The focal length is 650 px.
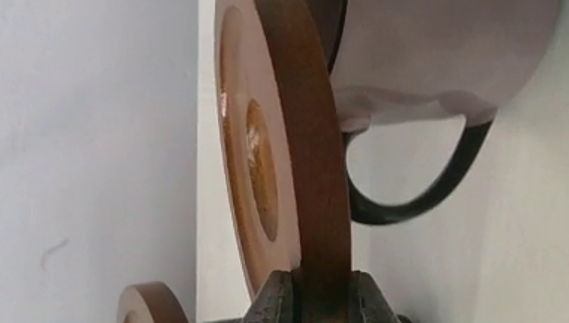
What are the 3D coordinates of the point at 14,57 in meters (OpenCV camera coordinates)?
(-0.226, -0.086, 0.565)

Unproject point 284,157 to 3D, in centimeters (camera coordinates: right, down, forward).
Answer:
(0.0, -0.1, 13.3)

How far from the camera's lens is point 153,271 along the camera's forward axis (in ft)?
2.159

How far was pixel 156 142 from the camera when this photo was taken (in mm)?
627

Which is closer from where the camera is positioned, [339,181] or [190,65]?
[339,181]

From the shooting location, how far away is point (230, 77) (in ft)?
0.615

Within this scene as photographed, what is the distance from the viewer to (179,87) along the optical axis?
62.4 centimetres

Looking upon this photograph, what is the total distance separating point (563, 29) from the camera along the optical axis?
0.209 metres

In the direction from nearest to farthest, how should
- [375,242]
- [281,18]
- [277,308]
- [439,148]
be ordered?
[277,308], [281,18], [439,148], [375,242]

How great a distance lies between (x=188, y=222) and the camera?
2.168 feet

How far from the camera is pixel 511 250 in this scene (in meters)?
0.233

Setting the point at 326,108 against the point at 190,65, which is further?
the point at 190,65

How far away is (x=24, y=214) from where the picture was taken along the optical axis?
1.957 feet

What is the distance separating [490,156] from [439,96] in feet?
0.175

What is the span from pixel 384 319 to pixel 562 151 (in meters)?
0.132

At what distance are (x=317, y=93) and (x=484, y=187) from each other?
138 mm

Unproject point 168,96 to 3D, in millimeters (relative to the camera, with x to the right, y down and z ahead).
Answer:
(-108, -60, 622)

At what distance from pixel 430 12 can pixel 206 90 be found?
0.394 metres

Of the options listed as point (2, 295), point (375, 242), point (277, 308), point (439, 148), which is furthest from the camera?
point (2, 295)

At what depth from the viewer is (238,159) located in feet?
0.653

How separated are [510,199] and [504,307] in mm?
42

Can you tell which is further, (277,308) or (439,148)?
(439,148)

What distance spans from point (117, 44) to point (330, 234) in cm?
50.6
